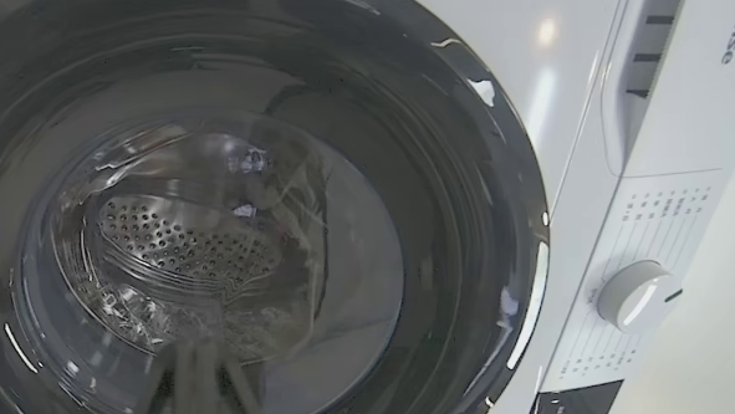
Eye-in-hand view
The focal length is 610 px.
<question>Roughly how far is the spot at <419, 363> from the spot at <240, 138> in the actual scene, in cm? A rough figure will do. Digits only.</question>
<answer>24</answer>
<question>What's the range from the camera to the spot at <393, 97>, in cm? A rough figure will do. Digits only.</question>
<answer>43</answer>
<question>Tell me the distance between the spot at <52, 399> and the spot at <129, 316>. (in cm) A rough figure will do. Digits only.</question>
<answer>11</answer>
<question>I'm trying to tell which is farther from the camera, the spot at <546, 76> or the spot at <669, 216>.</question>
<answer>spot at <669, 216></answer>
